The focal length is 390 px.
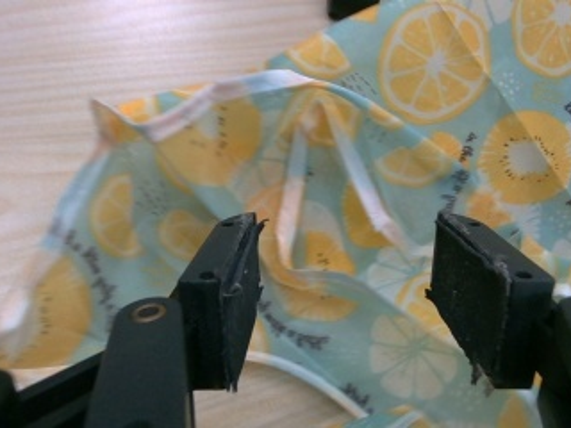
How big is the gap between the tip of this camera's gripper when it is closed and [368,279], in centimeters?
4.6

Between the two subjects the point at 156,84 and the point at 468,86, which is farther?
the point at 156,84

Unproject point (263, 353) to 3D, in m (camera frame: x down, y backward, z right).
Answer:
(0.055, -0.152, -0.008)

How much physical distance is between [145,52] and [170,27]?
0.025m

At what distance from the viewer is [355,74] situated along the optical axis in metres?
0.146

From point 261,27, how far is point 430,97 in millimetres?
136

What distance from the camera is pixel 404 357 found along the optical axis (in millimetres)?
147

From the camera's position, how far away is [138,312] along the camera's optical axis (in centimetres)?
6.8

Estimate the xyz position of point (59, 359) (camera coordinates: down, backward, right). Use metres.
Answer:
(0.051, -0.143, -0.079)

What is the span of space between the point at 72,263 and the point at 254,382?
81mm

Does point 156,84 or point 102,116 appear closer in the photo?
point 102,116

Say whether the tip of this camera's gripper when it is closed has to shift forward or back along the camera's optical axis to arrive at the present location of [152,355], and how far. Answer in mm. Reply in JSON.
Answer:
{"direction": "back", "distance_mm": 55}

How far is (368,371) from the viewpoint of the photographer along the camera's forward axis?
0.149m

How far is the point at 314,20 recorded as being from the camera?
25.3 centimetres

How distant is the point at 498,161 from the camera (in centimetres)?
15.6

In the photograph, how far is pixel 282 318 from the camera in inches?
6.11

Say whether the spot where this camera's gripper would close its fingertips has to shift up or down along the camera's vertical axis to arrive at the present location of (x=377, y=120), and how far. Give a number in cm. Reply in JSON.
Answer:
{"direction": "up", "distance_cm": 4.0}

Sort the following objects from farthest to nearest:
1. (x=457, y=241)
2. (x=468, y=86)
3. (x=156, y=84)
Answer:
(x=156, y=84), (x=468, y=86), (x=457, y=241)

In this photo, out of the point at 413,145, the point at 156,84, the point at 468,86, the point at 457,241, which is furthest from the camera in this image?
the point at 156,84

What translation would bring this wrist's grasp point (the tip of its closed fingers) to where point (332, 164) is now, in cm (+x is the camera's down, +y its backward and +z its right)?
(-2.7, -4.0, 0.0)

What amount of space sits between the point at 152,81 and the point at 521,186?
0.620 ft

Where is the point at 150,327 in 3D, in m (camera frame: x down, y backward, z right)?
(0.018, -0.064, -0.021)

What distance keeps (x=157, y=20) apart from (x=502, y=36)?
0.186 m

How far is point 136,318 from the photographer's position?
6.6 cm

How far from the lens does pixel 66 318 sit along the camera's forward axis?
5.67 inches

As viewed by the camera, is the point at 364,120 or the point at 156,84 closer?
the point at 364,120
